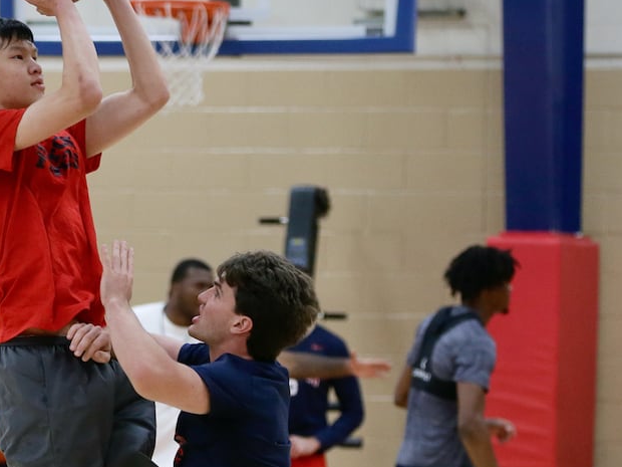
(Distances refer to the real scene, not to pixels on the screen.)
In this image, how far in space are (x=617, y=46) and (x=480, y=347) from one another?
4523mm

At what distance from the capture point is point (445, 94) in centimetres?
1737

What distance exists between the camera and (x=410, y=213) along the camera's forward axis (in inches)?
685

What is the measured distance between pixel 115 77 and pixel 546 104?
2932 millimetres

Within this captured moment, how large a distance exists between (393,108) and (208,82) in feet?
3.22

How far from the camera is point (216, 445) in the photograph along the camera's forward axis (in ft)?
25.5

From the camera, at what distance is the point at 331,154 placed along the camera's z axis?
57.5 feet

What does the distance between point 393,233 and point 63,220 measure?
9.22 m

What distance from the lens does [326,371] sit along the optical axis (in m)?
13.4

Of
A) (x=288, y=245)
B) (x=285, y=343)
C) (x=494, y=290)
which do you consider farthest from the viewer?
(x=288, y=245)

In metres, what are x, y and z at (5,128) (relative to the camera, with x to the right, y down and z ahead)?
(-0.71, -0.24, 7.96)

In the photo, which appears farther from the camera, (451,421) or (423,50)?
(423,50)

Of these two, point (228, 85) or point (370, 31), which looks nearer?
point (370, 31)

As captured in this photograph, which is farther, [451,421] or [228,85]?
[228,85]

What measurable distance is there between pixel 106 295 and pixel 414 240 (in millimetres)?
9944

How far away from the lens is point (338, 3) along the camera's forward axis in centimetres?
1428

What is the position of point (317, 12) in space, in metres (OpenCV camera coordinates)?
(0.03, -0.90, 14.05)

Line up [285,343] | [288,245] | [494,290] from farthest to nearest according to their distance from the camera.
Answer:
1. [288,245]
2. [494,290]
3. [285,343]

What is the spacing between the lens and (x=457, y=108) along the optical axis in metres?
17.4

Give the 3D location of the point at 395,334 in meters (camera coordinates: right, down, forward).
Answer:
(0.43, 0.51, 17.31)

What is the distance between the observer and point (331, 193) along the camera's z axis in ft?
57.4

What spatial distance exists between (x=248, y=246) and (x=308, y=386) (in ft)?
9.50

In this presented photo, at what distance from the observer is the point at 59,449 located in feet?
26.4
